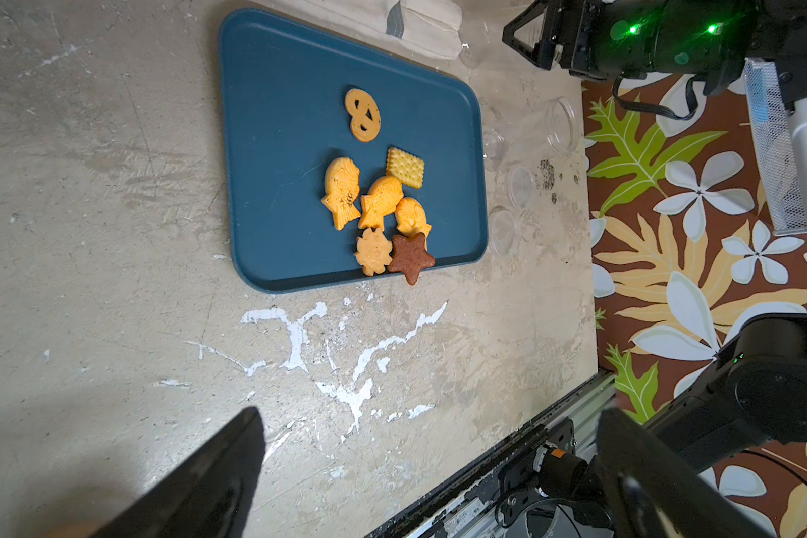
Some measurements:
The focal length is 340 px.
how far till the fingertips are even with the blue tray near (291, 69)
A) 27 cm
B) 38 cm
A) 27 cm
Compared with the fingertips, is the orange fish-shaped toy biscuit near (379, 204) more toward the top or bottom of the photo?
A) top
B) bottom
A) top
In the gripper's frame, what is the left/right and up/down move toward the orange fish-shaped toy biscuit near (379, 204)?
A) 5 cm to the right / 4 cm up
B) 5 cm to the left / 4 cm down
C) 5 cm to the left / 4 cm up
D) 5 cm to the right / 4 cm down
B) 5 cm to the left / 4 cm down
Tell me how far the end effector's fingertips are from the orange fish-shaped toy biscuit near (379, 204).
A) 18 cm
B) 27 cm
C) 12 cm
B) 27 cm
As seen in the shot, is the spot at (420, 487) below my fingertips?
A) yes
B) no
A) yes
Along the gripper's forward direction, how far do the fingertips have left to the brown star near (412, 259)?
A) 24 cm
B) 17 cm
A) 24 cm
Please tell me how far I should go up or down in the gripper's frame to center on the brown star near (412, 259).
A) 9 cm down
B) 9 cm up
A) 9 cm down
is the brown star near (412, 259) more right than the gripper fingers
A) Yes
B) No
B) No
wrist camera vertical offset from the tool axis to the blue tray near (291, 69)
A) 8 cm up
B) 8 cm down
A) 8 cm up
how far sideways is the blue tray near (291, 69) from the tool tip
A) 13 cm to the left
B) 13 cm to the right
A) 13 cm to the left
